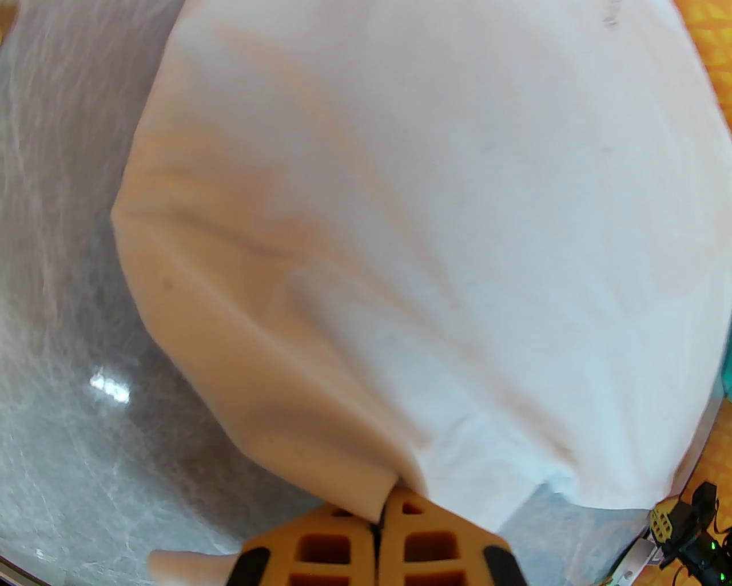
* **line length the spot at pixel (x=493, y=300) to the spot at pixel (x=536, y=142) (inches):** 2.9
* **the spot at pixel (x=542, y=447)/the spot at pixel (x=493, y=300) closer to camera:** spot at pixel (x=493, y=300)
* **direct distance the spot at pixel (x=304, y=559)–the spot at pixel (x=542, y=447) (inches):** 6.6
* **the spot at pixel (x=201, y=12) range from camera (inches):** 3.4
* **depth to the spot at pixel (x=611, y=250) (inches):** 7.2
* **lens-to-spot at pixel (x=302, y=465) distance (inches):** 3.4
* **the spot at pixel (x=611, y=250) → the spot at pixel (x=201, y=12) length (inches):** 8.9
